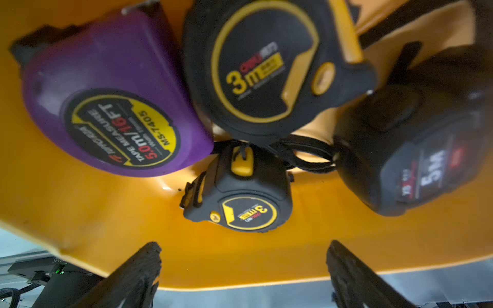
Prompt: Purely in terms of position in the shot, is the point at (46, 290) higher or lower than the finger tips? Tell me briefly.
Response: In the shot, the point at (46, 290) appears lower than the finger tips.

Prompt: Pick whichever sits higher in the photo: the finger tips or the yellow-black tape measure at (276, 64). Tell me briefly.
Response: The yellow-black tape measure at (276, 64) is higher in the photo.

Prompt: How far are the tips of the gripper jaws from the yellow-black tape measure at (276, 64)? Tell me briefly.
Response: 0.087 m, roughly.

